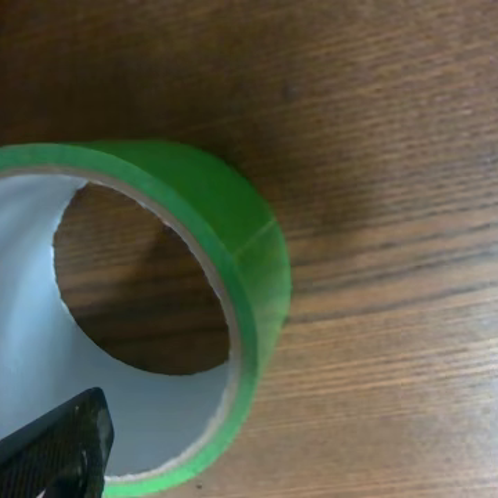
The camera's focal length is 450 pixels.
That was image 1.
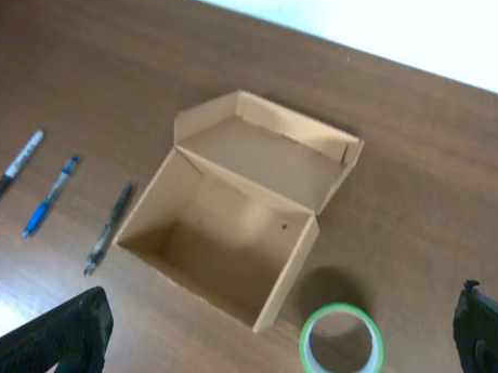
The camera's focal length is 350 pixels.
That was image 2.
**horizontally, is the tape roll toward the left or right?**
right

